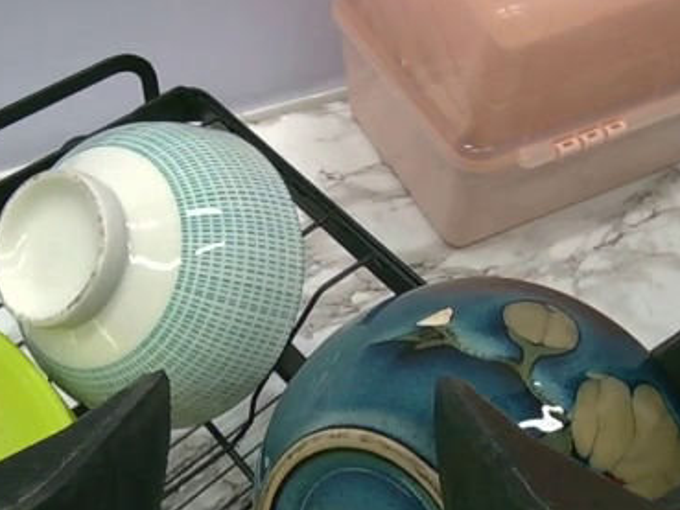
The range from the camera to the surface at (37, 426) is 204 mm.
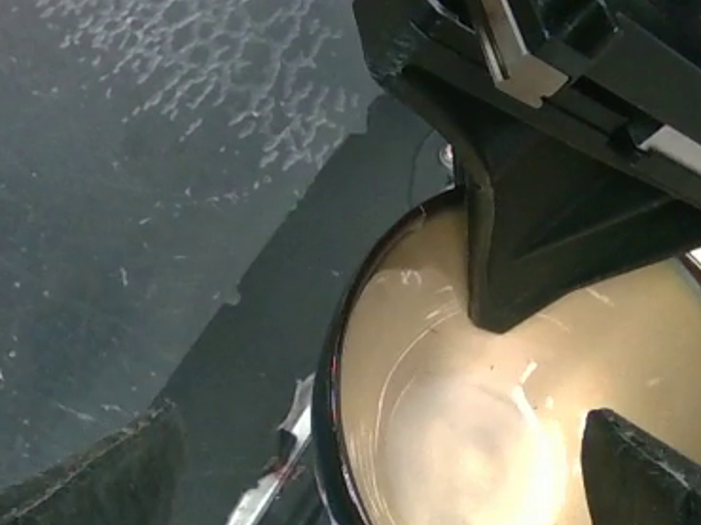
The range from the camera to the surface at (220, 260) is 332 mm.
